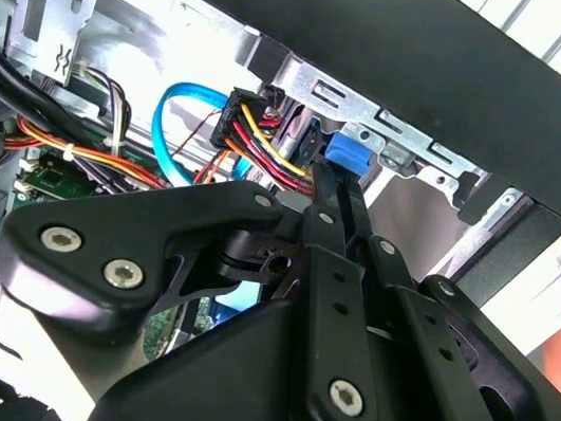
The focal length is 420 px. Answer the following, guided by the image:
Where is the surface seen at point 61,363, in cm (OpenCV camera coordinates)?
(-3.5, 2.4, 6.7)

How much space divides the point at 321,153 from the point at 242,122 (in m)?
0.03

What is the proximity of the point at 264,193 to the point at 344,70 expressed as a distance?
0.151 ft

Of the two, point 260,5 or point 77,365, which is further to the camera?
point 260,5

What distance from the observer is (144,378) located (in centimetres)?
6.2

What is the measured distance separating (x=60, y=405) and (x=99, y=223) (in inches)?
1.23

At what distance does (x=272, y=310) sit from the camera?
3.33 inches

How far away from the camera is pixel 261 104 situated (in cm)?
15.9

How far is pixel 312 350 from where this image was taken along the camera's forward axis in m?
0.07

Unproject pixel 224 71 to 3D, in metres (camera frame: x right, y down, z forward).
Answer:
(-0.039, -0.098, 0.299)

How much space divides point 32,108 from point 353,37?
0.17 m

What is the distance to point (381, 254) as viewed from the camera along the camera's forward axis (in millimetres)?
121

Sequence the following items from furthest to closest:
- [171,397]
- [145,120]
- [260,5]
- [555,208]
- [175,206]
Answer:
[145,120] > [555,208] > [260,5] > [175,206] > [171,397]

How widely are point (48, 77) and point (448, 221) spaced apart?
25.9 cm

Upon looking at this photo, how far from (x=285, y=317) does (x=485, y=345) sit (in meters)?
0.05

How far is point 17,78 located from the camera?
0.645ft

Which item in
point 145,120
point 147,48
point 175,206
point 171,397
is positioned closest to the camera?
point 171,397

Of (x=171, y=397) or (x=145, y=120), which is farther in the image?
(x=145, y=120)

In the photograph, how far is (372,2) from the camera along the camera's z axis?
116 mm

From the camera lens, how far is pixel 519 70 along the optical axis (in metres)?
0.12

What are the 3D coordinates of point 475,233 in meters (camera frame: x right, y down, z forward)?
(0.077, 0.009, 0.161)

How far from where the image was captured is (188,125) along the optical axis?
0.32m

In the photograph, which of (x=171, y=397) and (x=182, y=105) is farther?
(x=182, y=105)
